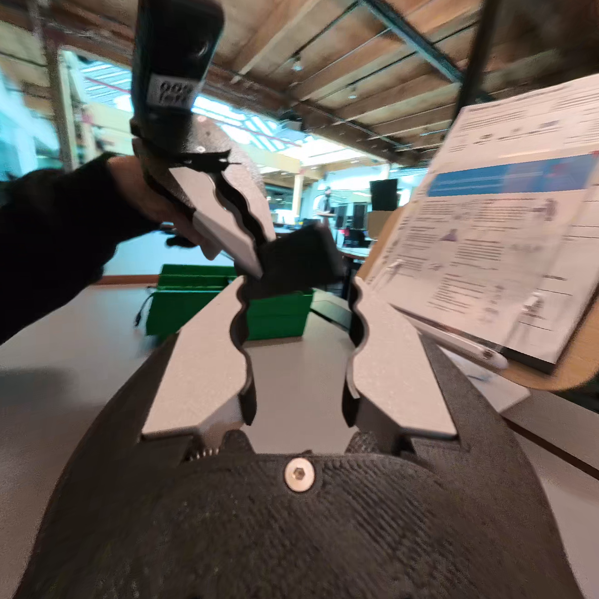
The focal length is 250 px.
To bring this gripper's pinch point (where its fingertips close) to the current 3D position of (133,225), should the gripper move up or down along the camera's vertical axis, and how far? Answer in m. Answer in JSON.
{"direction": "up", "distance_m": 0.063}

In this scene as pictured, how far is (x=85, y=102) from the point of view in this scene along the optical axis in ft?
14.32

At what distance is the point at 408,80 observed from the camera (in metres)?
4.29

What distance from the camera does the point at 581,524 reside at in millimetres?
224

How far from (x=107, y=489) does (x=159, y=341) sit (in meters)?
0.44

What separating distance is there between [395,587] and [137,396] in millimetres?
68

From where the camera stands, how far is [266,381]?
368 mm

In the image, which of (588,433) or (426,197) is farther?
(426,197)

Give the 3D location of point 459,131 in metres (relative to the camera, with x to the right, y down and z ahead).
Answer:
(0.311, -0.328, 0.490)

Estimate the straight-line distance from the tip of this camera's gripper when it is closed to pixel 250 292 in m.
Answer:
0.06

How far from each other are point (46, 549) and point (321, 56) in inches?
220.50

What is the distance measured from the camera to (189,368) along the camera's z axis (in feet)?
0.25

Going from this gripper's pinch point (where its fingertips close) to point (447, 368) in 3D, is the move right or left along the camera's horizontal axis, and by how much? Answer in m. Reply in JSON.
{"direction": "right", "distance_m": 0.046}

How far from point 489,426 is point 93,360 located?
1.531 ft

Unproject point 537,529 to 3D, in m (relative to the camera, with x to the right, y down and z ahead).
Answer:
(0.044, 0.042, 0.046)

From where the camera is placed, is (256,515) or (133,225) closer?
(256,515)

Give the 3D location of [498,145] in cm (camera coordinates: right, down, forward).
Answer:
(32.9, -25.5, 41.6)

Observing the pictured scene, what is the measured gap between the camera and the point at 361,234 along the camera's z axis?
4550 mm

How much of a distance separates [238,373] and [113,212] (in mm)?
263

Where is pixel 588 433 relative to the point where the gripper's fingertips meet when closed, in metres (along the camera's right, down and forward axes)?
(0.393, 0.196, 0.188)

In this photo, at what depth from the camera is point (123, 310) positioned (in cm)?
54.0

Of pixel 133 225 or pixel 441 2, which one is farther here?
pixel 441 2

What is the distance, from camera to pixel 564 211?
312 millimetres

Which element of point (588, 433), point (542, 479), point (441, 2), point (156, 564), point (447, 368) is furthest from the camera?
point (441, 2)

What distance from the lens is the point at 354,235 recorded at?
4402 mm

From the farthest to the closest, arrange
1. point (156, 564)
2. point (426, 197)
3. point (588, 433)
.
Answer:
point (426, 197) → point (588, 433) → point (156, 564)

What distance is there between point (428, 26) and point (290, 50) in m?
2.10
